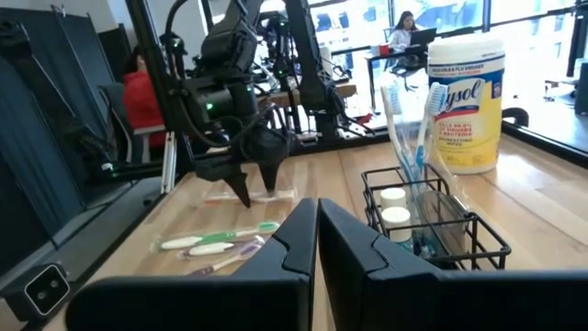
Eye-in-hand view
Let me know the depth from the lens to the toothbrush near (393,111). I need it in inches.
Roughly 11.4 inches
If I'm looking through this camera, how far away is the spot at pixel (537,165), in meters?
Roughly 0.476 meters
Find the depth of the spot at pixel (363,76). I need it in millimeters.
Roughly 4199 millimeters
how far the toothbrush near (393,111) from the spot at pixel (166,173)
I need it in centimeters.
Roughly 54.1 centimeters
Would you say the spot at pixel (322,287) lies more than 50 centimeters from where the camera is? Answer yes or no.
No
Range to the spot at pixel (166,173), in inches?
Roughly 26.3 inches
